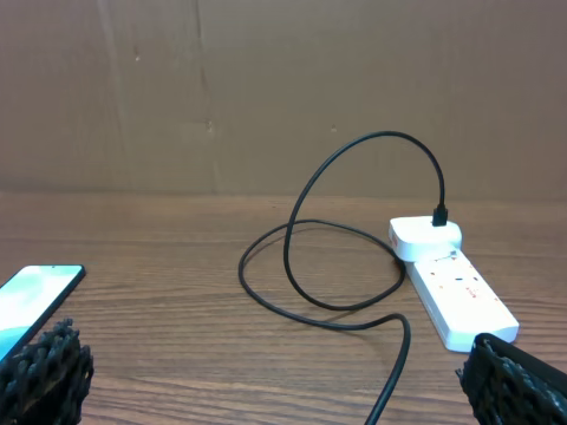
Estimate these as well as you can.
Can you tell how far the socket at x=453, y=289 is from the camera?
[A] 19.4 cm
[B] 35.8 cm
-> B
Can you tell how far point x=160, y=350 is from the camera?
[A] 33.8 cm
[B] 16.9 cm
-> A
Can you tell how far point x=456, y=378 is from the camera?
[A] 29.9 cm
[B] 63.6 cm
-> A
